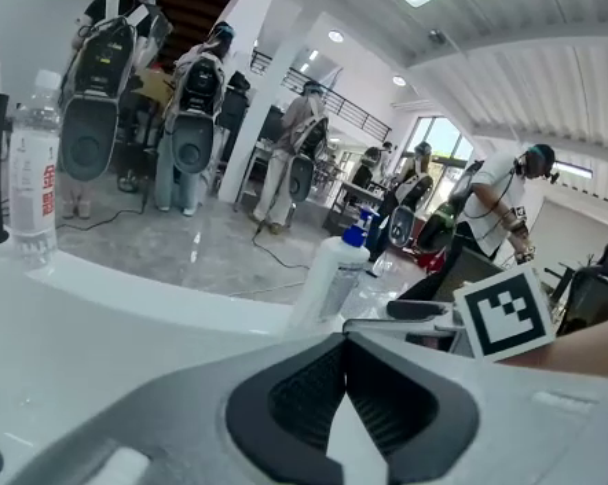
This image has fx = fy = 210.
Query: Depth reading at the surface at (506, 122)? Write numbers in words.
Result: One hundred ninety-five centimetres
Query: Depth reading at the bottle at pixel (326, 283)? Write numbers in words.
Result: Twenty-seven centimetres
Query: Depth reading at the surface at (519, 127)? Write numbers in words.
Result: One hundred eighty-two centimetres
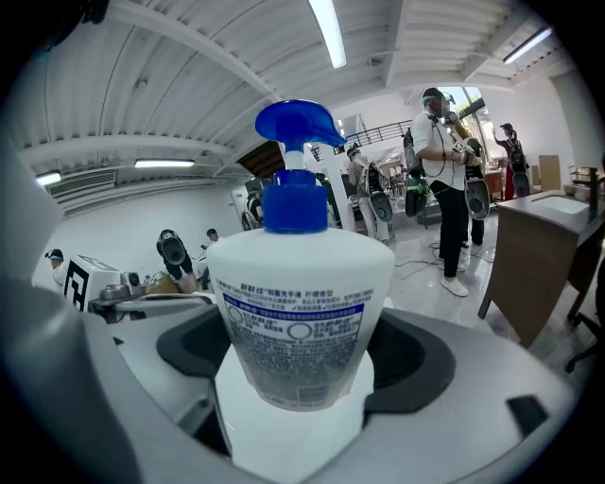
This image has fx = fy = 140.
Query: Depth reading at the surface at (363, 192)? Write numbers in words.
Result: One hundred ninety centimetres
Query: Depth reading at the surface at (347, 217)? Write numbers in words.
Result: Two hundred sixty-one centimetres
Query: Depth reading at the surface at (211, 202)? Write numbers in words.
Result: Three hundred ninety-two centimetres
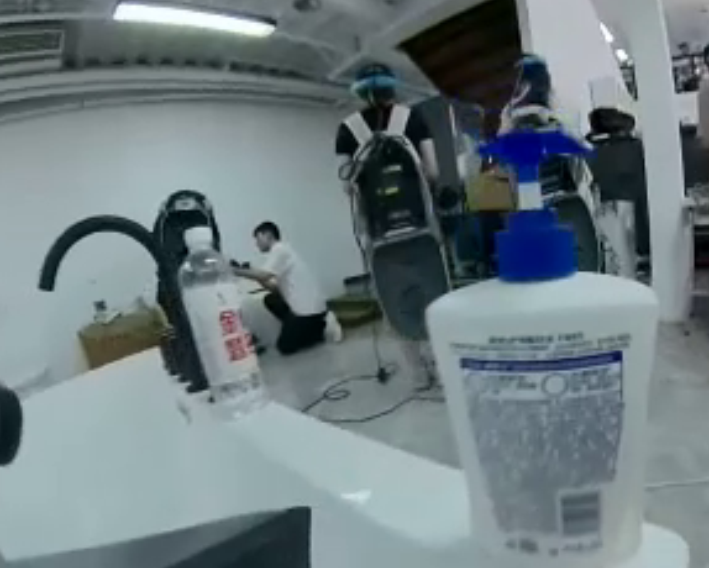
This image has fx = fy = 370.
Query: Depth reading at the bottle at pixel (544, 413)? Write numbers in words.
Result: Eleven centimetres
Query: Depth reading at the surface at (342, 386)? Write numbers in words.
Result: Two hundred twenty-two centimetres
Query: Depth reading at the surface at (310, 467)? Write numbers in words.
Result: Thirty-three centimetres
